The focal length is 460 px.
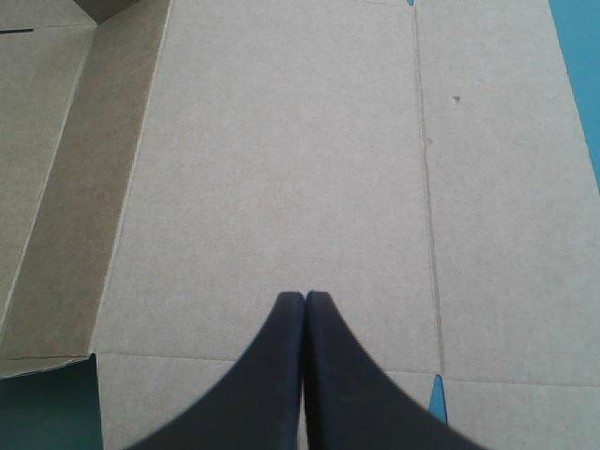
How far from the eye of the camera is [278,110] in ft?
1.103

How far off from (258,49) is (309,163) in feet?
0.368

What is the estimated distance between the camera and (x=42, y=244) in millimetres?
304

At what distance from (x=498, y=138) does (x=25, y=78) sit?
0.361 m

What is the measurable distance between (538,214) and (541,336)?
0.238ft

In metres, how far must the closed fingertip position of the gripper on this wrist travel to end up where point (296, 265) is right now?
0.162

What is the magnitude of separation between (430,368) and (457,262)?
0.206ft

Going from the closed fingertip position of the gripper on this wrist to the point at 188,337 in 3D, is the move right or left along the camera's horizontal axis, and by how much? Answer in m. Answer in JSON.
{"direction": "left", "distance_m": 0.066}

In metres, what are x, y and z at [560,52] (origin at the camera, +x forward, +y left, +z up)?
(0.330, -0.184, 0.107)

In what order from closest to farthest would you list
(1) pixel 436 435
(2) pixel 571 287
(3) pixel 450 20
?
(1) pixel 436 435, (2) pixel 571 287, (3) pixel 450 20

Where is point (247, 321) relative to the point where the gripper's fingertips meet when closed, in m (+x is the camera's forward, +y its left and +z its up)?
(0.150, 0.032, -0.037)

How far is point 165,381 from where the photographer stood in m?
0.264

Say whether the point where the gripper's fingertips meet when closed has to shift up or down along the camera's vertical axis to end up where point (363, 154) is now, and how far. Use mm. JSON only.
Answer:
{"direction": "up", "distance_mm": 65}

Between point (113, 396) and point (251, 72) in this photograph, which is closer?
point (113, 396)

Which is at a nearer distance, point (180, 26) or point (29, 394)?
point (29, 394)

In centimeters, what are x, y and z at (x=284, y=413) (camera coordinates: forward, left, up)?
(6.8, 0.2, -3.1)

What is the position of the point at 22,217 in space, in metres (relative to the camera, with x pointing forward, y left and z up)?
(0.320, 0.189, -0.010)

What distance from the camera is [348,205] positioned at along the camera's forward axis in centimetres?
29.8

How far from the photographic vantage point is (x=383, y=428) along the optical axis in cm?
6.4

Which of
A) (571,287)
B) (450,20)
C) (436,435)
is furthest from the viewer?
(450,20)

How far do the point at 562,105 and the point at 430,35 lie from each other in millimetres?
105

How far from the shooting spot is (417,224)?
28.7 centimetres

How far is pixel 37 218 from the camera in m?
0.314

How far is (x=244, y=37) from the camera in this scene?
369mm

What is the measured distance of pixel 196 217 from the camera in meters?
0.307
